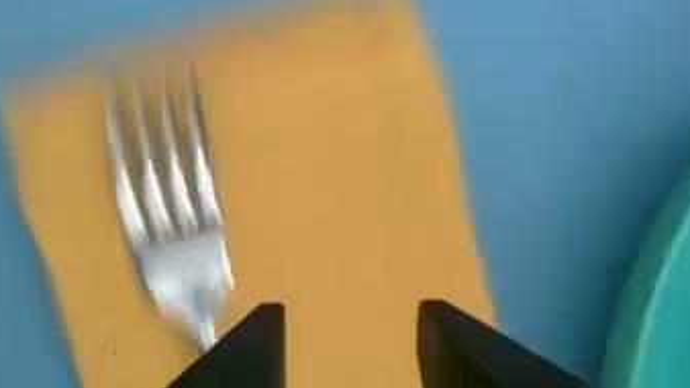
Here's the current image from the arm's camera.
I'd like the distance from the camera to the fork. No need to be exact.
17 centimetres.
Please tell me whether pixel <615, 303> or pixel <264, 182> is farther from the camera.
Pixel <615, 303>.
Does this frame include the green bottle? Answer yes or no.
No.
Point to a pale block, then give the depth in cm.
I can't answer that: there isn't a pale block in the photo.
